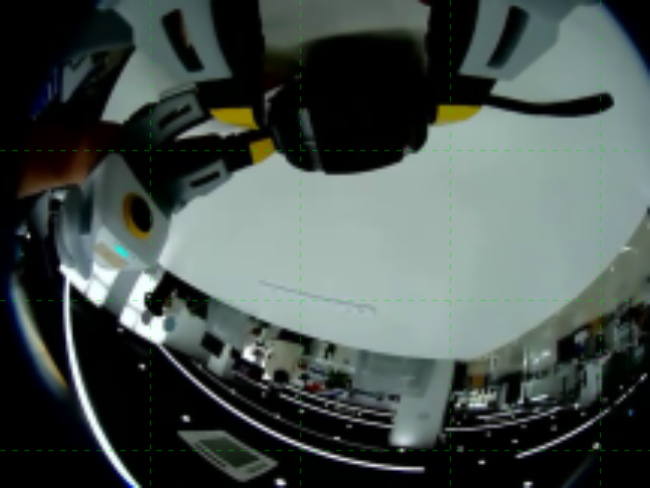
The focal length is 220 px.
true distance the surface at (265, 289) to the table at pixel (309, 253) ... 297 mm.
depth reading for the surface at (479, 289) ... 268 mm.
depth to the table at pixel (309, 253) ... 324 mm.
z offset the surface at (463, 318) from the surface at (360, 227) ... 113 mm.
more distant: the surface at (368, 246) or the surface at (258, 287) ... The surface at (258, 287).
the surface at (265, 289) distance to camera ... 547 mm.
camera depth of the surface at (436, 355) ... 669 mm.
